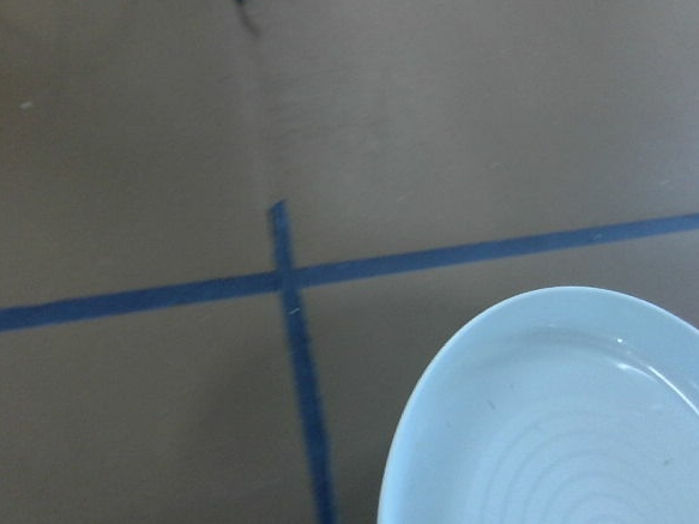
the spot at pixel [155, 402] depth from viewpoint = 0.220m
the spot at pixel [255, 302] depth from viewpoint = 0.247m
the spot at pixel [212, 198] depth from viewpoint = 0.265m
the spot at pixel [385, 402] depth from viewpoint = 0.242m
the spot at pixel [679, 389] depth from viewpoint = 0.233m
